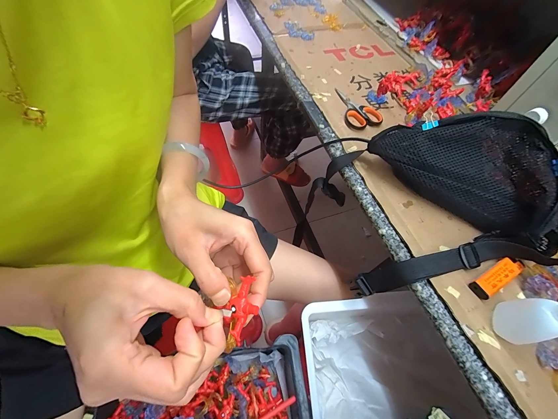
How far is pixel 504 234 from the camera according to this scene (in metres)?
0.319

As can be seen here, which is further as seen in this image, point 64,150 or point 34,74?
point 64,150

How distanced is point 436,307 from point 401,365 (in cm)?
24.5

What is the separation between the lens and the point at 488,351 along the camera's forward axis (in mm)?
271

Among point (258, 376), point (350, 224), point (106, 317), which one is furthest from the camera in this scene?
point (350, 224)

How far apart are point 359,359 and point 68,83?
565 mm

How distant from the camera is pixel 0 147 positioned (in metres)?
0.160

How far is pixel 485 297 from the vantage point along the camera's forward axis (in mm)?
295

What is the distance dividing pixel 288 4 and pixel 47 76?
794mm

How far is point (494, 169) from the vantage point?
0.322 metres

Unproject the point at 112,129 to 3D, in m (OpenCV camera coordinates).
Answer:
(-0.135, -0.064, 0.201)

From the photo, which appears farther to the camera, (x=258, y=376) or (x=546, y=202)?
(x=258, y=376)

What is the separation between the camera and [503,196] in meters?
0.318

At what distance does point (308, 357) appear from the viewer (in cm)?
39.2

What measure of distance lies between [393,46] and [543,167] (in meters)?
0.507

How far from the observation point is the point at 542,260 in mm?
291

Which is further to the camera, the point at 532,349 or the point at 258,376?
the point at 258,376

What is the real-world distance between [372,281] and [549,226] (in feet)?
0.686

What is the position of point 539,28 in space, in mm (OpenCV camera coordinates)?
(498, -346, 476)

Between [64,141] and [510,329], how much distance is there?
453 mm

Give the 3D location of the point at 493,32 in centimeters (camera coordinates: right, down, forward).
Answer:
(53.2, -43.8, 61.8)

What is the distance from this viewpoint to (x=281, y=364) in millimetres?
451

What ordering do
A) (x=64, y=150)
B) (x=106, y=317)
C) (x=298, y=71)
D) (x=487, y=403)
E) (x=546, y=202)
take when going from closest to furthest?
(x=106, y=317), (x=64, y=150), (x=487, y=403), (x=546, y=202), (x=298, y=71)
